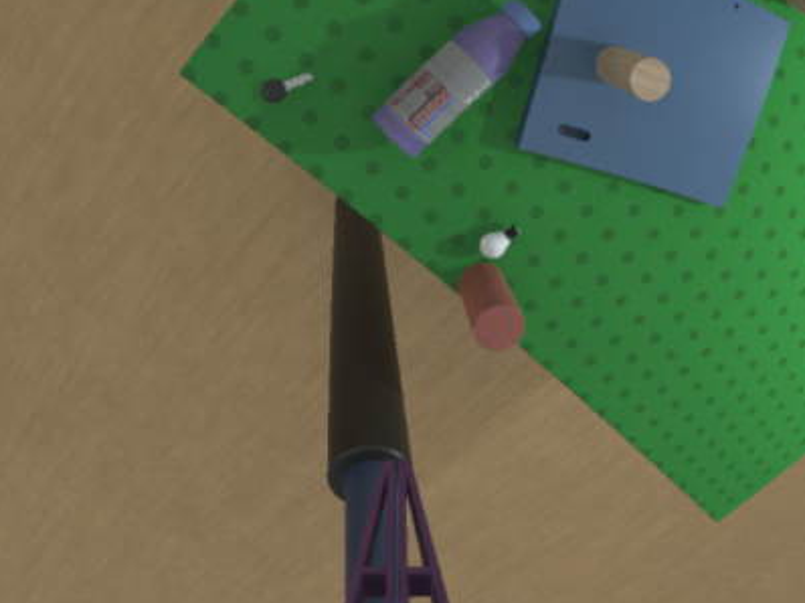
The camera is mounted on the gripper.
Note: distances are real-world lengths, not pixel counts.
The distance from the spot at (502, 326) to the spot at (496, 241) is 74 millimetres.
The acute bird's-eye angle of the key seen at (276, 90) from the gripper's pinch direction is 9°.
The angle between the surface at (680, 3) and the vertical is 90°.
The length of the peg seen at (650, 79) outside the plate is 65 millimetres.
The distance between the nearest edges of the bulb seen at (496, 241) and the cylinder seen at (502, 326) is 10 millimetres.
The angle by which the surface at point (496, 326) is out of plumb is 90°.
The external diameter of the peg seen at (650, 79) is 31 millimetres.
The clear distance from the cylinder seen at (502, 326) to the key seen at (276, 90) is 206 millimetres.
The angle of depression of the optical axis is 61°.
